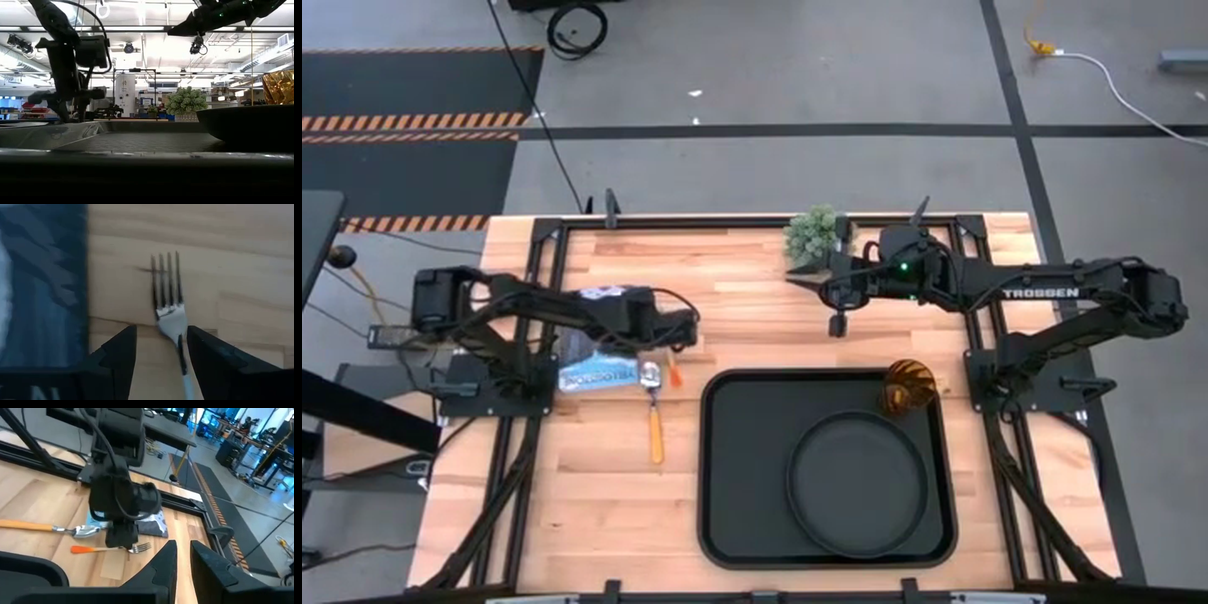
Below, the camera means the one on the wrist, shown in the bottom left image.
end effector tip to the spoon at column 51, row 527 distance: 0.394 meters.
